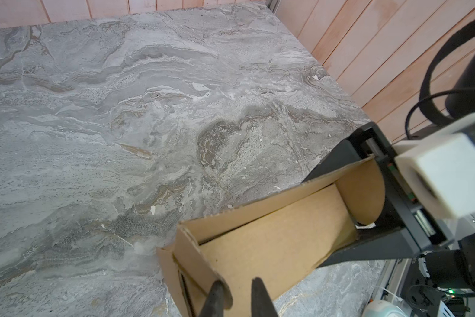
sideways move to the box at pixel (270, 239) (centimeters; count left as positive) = -2.1
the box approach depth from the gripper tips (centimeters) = 3.7
